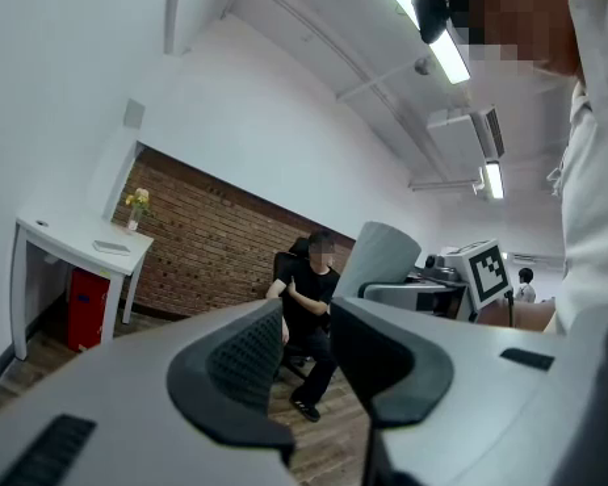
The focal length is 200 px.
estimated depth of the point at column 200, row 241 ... 67.4in
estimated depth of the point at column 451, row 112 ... 60.6in
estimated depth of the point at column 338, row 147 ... 86.7in
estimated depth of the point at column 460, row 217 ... 150.7in
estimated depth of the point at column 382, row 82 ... 70.9in
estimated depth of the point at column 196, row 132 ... 54.2in
